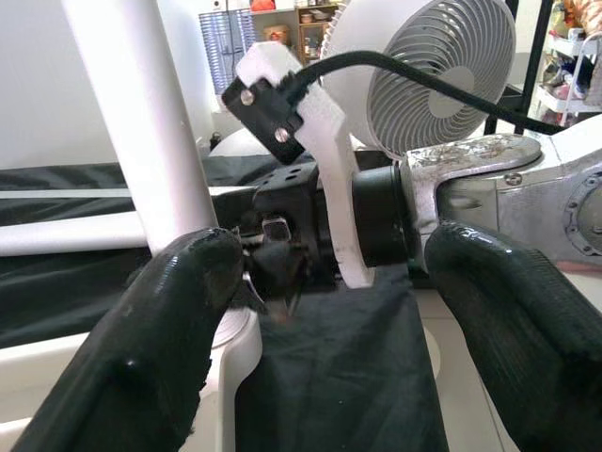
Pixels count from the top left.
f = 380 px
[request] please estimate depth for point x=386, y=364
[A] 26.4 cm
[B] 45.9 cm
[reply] [A]
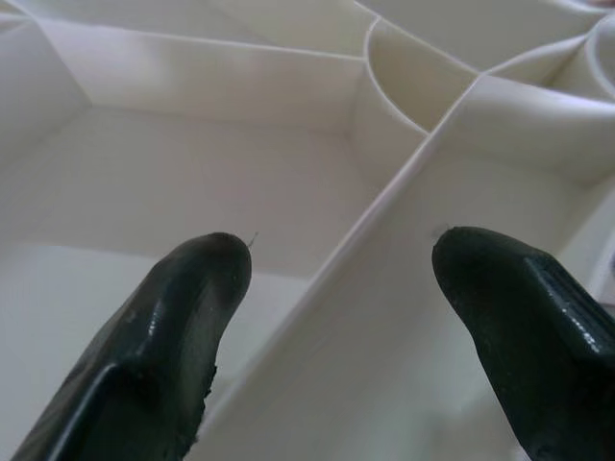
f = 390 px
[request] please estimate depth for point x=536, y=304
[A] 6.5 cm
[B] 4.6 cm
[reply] [A]
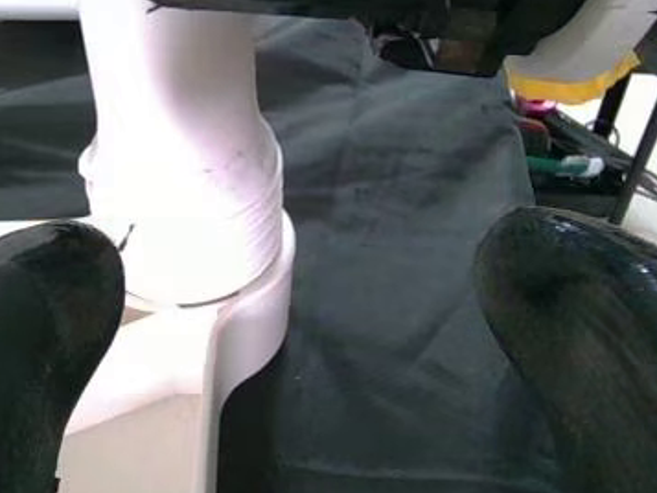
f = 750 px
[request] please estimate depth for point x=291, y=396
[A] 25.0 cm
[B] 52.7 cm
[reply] [A]
